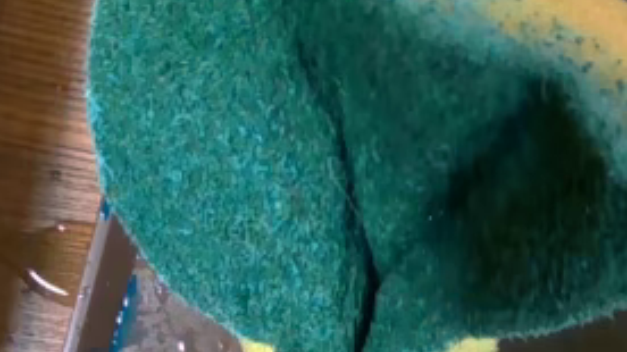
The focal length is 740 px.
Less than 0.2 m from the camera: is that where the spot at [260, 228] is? Yep
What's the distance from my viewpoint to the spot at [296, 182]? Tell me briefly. Depth: 0.091 m.
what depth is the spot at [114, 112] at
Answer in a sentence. That's 0.100 m.
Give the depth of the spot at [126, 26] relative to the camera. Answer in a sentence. The camera is 0.099 m from the spot at [126, 26].
